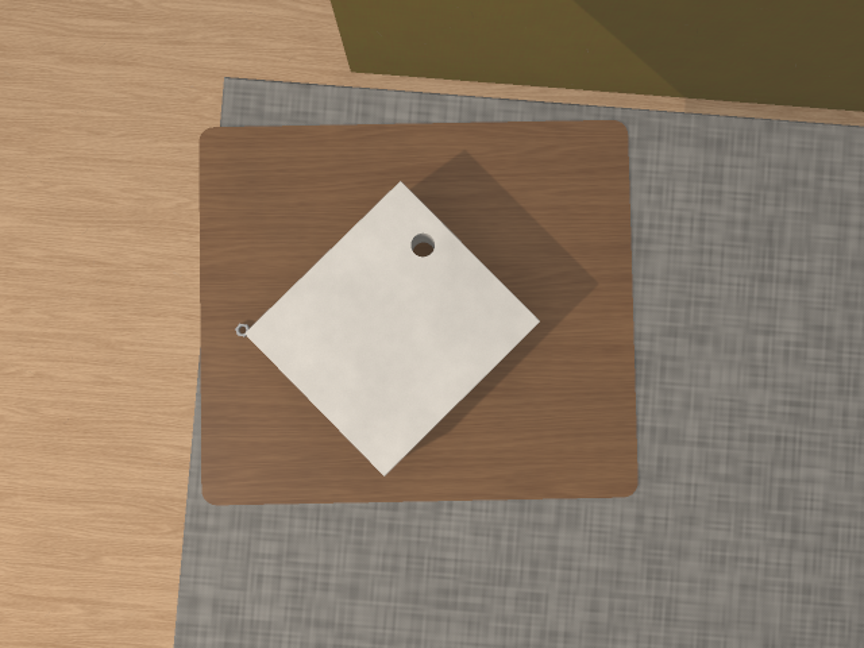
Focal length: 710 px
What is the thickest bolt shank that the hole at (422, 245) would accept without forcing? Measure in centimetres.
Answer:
1.8
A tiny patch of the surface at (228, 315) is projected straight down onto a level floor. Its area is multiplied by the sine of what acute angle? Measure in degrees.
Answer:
90
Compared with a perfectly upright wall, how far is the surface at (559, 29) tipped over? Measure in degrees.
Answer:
0
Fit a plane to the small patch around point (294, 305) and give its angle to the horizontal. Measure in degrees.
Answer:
0
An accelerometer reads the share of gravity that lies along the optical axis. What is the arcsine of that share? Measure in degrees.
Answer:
88
